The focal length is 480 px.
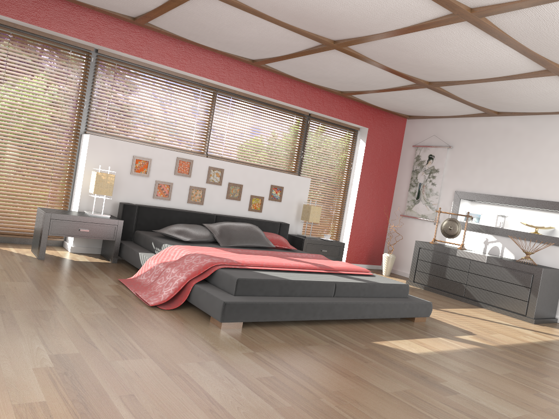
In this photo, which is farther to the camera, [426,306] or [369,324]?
[426,306]

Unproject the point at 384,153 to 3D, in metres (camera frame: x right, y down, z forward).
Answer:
(1.60, -0.87, 7.43)

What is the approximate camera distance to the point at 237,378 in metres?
2.37

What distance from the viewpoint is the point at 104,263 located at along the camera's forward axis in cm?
458

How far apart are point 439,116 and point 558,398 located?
182 inches

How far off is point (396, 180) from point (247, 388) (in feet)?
19.3

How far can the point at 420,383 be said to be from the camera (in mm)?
2741

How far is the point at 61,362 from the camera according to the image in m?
2.22

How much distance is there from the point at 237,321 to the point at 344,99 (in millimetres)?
4469

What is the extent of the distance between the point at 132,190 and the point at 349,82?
2.72m

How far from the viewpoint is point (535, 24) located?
3302mm

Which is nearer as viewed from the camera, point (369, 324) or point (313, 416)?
point (313, 416)

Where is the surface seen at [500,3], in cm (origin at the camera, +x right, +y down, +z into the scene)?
(143, -134, 313)

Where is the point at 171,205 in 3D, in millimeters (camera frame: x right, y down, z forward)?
(-1208, -40, 5426)

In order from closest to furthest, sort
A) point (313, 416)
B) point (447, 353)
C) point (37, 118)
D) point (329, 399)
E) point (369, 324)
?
1. point (313, 416)
2. point (329, 399)
3. point (447, 353)
4. point (369, 324)
5. point (37, 118)

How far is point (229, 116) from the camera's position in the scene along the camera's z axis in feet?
20.0

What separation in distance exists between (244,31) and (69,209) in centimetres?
259

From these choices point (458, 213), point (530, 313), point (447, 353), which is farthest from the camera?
point (458, 213)

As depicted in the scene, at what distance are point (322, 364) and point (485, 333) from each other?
2.24 m

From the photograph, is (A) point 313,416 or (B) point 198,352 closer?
(A) point 313,416

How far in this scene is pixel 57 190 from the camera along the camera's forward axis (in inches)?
198

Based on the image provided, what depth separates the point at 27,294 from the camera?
3.18 meters

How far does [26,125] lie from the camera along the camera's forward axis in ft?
15.7
